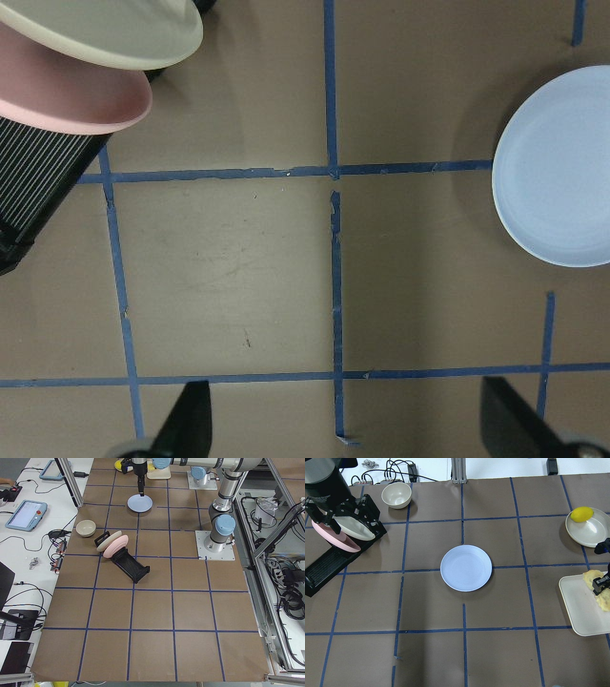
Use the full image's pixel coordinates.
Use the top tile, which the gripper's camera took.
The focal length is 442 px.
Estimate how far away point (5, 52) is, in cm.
31.7
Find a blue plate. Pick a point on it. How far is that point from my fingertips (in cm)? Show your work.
Where the fingertips would meet: pixel (341, 389), depth ~ 16.0 cm
Blue plate: pixel (562, 182), depth ~ 46.5 cm
Ahead = object depth - fingertip depth = 46.5 - 16.0 = 30.5 cm
Right of the fingertips ~ 25.7 cm
Down from the fingertips ~ -10.8 cm
Distance = sqrt(ahead**2 + right**2 + down**2) = sqrt(30.5**2 + 25.7**2 + (-10.8)**2) = 41.3 cm
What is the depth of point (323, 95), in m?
0.450
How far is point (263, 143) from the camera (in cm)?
46.1
